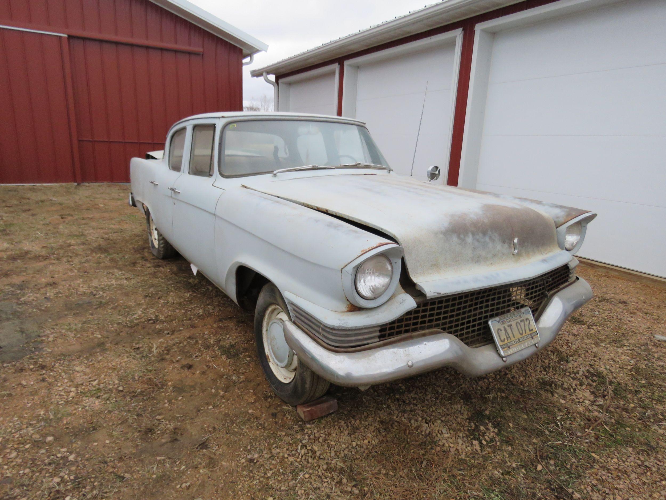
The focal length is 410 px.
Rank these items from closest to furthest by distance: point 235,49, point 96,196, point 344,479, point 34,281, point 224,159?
1. point 344,479
2. point 224,159
3. point 34,281
4. point 96,196
5. point 235,49

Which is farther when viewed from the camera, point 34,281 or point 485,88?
point 485,88

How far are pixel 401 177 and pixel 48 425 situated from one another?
2688 mm

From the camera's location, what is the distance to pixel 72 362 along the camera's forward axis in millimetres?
2582

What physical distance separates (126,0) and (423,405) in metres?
10.4

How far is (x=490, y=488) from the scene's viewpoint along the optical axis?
1.78 metres

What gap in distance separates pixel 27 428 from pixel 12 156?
29.0ft

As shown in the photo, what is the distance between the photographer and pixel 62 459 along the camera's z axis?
182 cm

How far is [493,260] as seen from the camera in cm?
206

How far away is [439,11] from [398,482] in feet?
21.2

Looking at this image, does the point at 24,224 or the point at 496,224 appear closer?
the point at 496,224

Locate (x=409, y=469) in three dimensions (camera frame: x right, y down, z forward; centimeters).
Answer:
(34, 100, 186)

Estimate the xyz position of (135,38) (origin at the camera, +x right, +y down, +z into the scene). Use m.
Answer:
(-4.42, -4.72, 9.18)

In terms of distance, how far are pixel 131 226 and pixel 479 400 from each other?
5.66 meters

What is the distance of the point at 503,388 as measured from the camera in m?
2.53

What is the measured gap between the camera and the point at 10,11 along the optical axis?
803cm

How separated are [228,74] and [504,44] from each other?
22.3 feet

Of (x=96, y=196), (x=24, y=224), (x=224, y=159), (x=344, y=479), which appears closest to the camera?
(x=344, y=479)

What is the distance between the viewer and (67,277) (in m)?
4.01

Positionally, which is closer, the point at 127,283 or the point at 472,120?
the point at 127,283

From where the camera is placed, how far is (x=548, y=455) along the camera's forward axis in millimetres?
1978

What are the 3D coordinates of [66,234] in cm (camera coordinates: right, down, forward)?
(-359, -21, 555)

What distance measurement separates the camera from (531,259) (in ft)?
7.38
